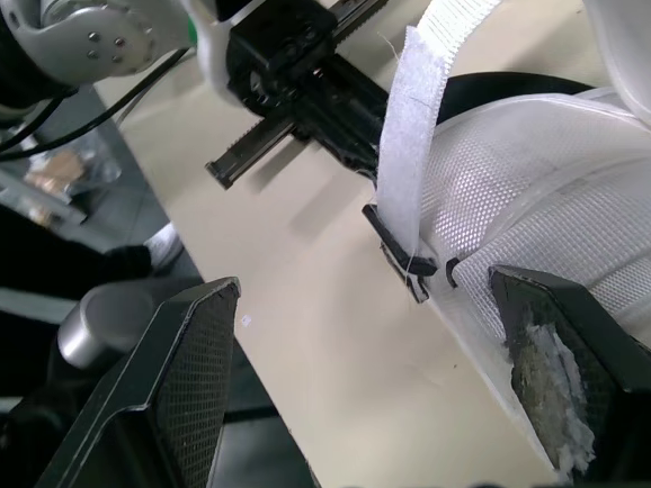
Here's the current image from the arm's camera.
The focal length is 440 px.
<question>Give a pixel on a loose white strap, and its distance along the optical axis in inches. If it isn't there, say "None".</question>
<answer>x=413, y=124, 3.7 in</answer>
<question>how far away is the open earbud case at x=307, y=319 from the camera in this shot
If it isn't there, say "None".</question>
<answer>None</answer>
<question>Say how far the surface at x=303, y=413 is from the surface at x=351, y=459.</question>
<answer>Approximately 1.1 in.</answer>
